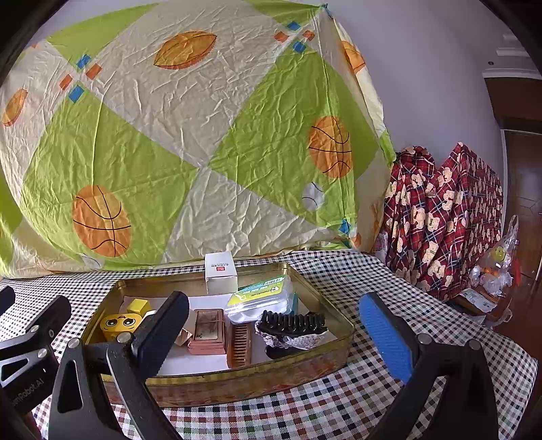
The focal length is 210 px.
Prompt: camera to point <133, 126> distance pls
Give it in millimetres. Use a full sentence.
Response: Along the camera's viewing axis, point <133, 126> is 310 mm out.

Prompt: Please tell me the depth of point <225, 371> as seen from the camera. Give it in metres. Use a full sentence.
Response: Looking through the camera, point <225, 371> is about 0.131 m away.

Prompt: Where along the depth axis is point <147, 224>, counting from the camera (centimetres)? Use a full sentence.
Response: The distance from the camera to point <147, 224> is 36.9 cm.

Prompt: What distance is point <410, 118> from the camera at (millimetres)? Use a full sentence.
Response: Seen from the camera, point <410, 118> lies at a depth of 555 mm.

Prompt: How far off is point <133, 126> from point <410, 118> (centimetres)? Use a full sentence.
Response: Measured point to point, point <410, 118> and point <133, 126> are 84.6 cm apart.

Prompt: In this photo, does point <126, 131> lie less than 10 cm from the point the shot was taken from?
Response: no

